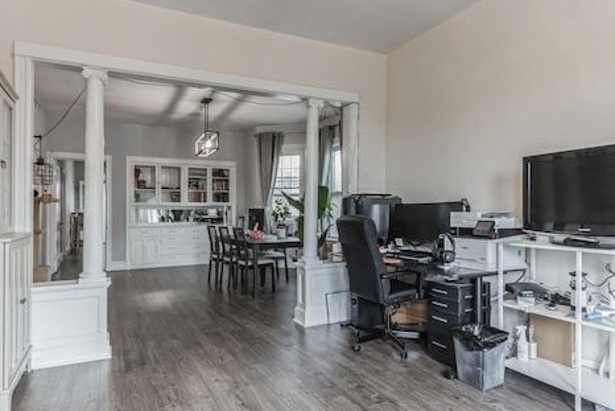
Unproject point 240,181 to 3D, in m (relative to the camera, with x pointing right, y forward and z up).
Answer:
(-1.48, 9.22, 0.51)

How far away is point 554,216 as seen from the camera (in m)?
2.83

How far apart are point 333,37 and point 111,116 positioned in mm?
5021

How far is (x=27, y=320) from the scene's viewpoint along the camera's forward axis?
293 cm

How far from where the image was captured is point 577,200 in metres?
2.70

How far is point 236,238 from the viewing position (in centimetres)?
606

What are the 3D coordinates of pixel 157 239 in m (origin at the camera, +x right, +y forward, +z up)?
(-3.01, 8.30, -0.70)

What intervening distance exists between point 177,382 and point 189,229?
6008 millimetres

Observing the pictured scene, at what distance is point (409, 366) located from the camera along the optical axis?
3.13 m

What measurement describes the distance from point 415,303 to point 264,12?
305 centimetres

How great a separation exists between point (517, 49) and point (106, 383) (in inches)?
157

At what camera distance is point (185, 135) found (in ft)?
28.6

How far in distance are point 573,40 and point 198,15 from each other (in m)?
3.07

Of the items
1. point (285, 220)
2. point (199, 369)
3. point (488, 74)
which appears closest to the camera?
point (199, 369)

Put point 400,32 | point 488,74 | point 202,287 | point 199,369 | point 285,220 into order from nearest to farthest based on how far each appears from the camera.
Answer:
point 199,369 → point 488,74 → point 400,32 → point 202,287 → point 285,220

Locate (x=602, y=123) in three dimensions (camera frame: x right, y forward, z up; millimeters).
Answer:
(1968, 2814, 542)

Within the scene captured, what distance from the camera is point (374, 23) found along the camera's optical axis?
4.11m

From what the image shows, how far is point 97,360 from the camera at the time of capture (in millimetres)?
3226

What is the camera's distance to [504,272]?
322cm

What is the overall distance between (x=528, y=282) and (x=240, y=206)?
6884 millimetres

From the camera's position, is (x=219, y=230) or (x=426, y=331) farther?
(x=219, y=230)

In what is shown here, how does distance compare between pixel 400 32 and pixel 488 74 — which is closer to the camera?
pixel 488 74

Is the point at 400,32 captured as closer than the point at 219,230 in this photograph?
Yes
